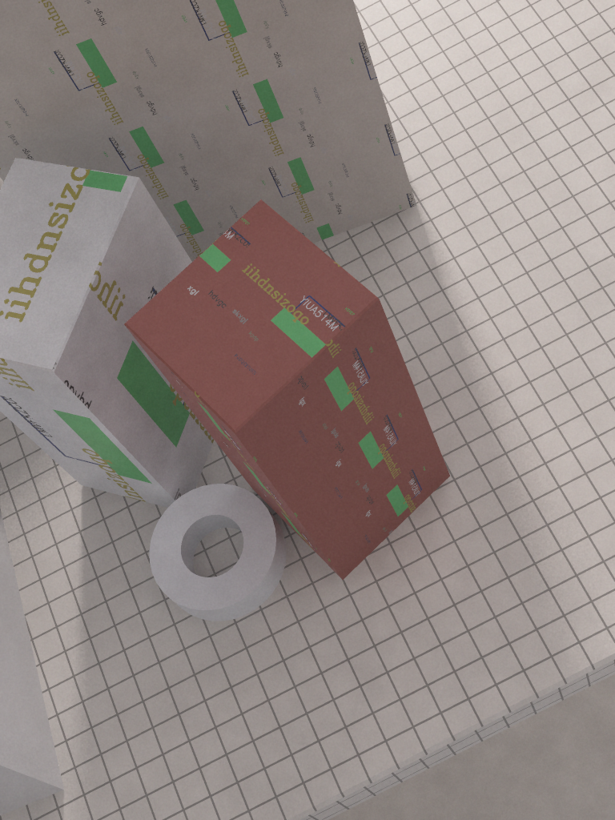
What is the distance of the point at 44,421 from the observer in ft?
1.95

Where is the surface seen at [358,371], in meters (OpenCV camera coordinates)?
(0.020, -0.015, 0.506)

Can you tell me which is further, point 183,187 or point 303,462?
point 183,187

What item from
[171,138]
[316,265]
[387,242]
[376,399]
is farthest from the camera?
[387,242]

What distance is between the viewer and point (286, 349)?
1.580 ft

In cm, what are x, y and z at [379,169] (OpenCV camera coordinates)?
(3.7, -12.4, 67.3)

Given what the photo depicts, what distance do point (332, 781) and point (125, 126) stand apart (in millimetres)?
313

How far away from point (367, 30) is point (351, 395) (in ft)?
1.09

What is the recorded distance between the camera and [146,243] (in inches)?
22.47

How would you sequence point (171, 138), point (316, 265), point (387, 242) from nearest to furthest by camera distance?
point (316, 265) < point (171, 138) < point (387, 242)

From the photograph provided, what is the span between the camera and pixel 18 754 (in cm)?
58.5

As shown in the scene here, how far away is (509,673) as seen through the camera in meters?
0.59

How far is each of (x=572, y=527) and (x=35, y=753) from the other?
0.890 ft

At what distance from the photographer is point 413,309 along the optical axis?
0.68 m

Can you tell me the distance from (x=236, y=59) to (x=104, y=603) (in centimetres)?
27.3

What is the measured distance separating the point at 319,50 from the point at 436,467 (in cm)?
19.9

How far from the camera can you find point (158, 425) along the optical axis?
61.7cm

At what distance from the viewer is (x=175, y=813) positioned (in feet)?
1.98

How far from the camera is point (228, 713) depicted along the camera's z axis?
616 mm

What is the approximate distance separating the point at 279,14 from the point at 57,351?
17.5 cm

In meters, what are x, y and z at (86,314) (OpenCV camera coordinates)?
(-0.091, -0.039, 0.536)

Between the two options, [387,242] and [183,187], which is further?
[387,242]

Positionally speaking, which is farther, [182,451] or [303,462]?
[182,451]
